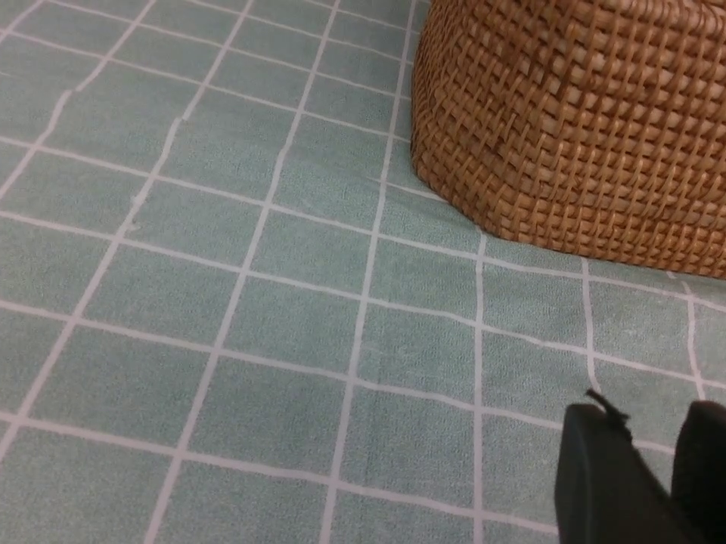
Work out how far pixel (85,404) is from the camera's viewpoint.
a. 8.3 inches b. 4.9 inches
a
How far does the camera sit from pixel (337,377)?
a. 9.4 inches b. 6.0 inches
a
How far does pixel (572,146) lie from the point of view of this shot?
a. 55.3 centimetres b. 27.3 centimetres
b
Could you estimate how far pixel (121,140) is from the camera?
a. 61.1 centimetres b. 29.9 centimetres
b
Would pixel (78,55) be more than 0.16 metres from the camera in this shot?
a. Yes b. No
a
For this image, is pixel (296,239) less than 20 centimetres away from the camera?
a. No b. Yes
a
